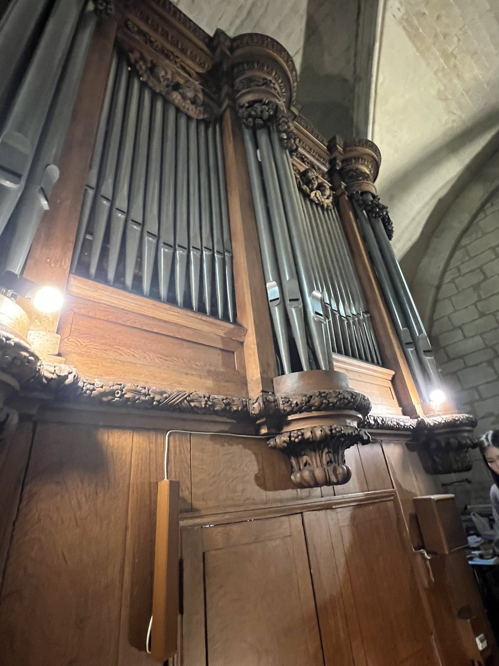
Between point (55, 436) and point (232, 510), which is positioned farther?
point (232, 510)

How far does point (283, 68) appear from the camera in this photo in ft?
10.4

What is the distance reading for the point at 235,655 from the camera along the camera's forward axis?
1.23m

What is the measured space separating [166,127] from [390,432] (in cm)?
269

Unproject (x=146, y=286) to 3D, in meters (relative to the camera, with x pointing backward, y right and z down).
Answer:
(-1.73, -0.50, -0.23)

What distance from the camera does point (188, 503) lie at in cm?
135

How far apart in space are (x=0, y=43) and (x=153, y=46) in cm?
173

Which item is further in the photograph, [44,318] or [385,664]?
[385,664]

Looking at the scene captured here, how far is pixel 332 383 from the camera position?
1.67 meters

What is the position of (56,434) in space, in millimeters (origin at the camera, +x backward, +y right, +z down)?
(-1173, -640, 338)

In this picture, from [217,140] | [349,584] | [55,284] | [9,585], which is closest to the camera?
[9,585]

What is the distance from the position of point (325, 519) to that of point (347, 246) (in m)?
2.82

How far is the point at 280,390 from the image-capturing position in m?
1.72

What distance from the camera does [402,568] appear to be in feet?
6.43

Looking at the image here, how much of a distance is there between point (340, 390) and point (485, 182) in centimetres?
608

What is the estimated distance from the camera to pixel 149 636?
3.51 ft

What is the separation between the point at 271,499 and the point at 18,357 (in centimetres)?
119

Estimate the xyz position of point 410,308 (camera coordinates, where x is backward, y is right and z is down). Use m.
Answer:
(-3.39, 1.55, -0.23)

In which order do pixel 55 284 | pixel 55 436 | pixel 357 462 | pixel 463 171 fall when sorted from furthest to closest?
pixel 463 171 > pixel 357 462 > pixel 55 284 > pixel 55 436

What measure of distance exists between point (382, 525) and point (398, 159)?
17.3 feet

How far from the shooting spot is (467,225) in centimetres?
580

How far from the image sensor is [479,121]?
5.50m

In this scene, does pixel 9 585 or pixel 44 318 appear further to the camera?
pixel 44 318
